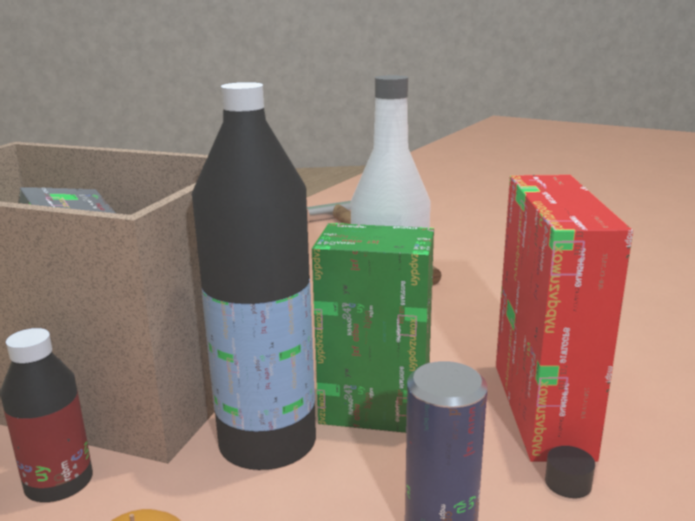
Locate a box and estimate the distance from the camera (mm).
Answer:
[370,321], 581 mm

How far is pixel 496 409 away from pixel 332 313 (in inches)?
7.63

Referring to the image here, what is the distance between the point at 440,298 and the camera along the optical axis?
88.2 centimetres

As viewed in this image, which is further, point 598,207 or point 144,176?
point 144,176

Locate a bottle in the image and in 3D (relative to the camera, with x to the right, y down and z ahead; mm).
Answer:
[255, 288], at (-69, 21, 511)

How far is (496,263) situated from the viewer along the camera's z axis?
3.240 feet

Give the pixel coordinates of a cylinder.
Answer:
(570, 471)

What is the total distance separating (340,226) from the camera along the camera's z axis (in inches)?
24.20

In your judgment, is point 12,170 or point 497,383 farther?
point 12,170

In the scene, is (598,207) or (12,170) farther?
(12,170)

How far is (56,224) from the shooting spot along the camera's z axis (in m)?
0.527

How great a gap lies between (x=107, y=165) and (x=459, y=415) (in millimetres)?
482

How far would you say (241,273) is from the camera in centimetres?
50.6

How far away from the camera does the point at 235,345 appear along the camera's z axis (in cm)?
53.1

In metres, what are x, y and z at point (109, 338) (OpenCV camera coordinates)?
(-0.193, 0.063, 0.552)

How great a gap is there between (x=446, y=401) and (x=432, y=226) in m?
0.732

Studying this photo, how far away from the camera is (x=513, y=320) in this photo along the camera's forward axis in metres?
0.633

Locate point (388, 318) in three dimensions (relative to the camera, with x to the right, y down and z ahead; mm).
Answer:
(35, 49, 577)

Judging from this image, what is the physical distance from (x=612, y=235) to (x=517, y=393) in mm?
190

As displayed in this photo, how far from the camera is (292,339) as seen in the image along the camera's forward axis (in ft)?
1.772
